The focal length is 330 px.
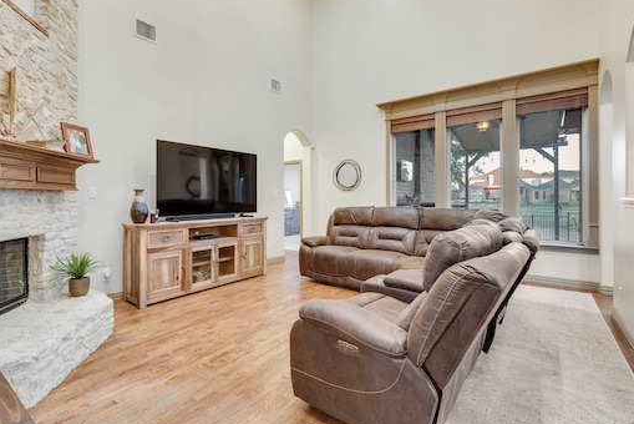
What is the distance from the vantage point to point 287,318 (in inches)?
124

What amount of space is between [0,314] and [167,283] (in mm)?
1431

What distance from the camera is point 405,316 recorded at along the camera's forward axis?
1.65m

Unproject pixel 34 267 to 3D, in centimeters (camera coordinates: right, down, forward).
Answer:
(-234, 45, 258)

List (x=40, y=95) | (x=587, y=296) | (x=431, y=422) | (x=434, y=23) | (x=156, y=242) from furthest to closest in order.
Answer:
(x=434, y=23) > (x=587, y=296) > (x=156, y=242) > (x=40, y=95) > (x=431, y=422)

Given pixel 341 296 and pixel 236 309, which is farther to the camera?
pixel 341 296

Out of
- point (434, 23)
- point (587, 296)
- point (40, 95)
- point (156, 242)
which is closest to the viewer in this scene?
point (40, 95)

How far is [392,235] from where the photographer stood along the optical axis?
15.2ft

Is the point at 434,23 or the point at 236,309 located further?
the point at 434,23

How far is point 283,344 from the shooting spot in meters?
2.61

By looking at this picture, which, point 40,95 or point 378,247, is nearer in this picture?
point 40,95

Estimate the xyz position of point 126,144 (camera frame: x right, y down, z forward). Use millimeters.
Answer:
(-2196, -782, 3596)

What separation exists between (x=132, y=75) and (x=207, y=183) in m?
1.53

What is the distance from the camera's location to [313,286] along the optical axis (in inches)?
170

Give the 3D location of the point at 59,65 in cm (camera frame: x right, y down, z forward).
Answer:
(-241, -137, 285)

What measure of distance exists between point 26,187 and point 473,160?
17.8ft

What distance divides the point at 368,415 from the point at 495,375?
1159mm

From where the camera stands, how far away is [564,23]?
4.32 meters

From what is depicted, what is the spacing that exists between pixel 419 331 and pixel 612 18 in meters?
3.96

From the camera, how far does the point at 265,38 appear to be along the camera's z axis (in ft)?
18.1

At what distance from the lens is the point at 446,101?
17.1ft

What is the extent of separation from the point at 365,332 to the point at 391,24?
5.72m

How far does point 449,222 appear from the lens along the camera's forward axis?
4341mm
